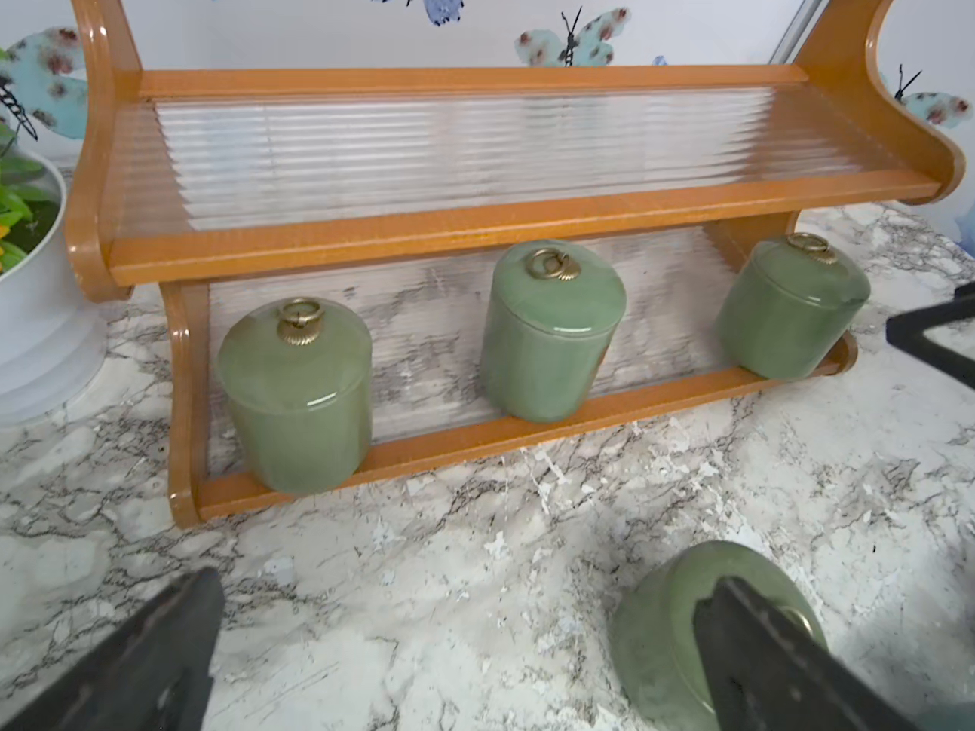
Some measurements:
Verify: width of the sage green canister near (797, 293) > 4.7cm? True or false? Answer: true
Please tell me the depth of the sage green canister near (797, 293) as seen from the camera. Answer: 33cm
